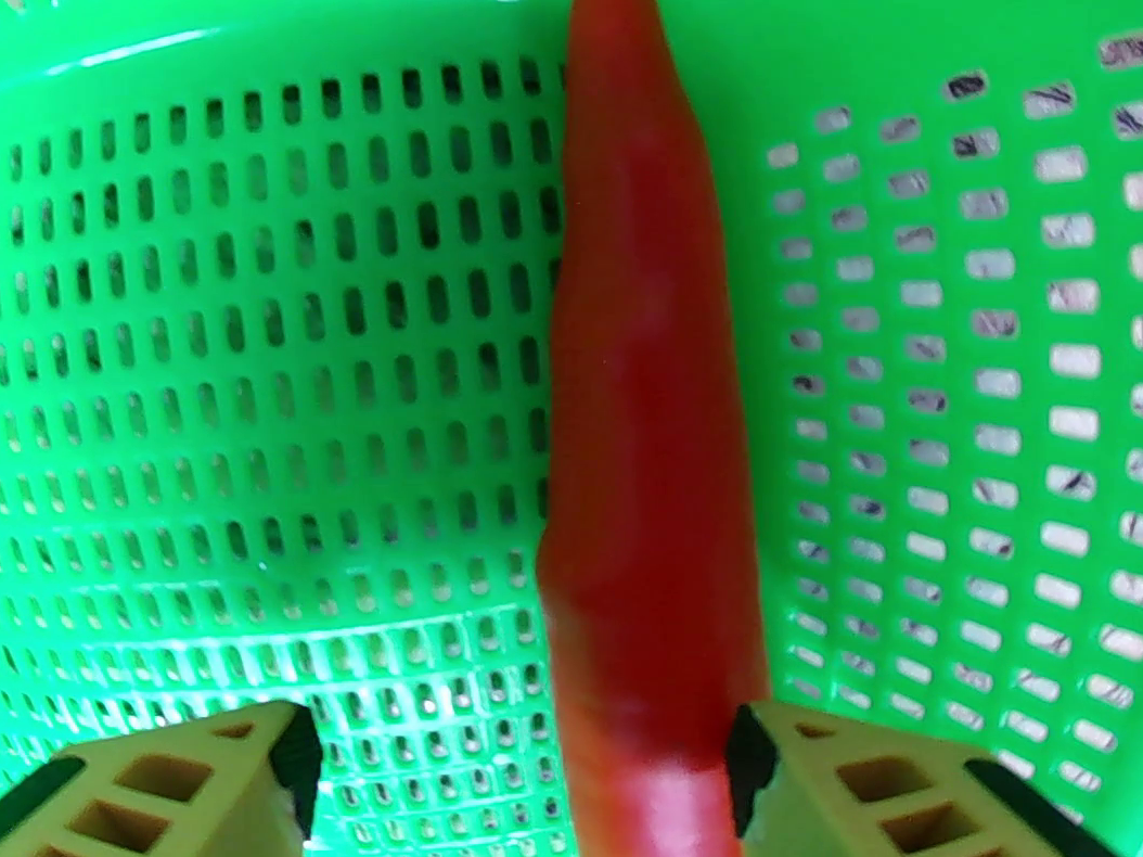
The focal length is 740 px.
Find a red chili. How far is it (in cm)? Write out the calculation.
Pixel: (641, 362)
Edges: (551, 419), (741, 404)
Size in pixels = √((741 − 551)² + (419 − 404)²) = 191 px
Physical size ≈ 2.7 cm
Distance = focal length × physical size / size in pixels = 740 × 2.7 / 191 = 10.5 cm
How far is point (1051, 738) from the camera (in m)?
0.062
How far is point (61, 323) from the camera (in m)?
0.105
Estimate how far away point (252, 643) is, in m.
0.115
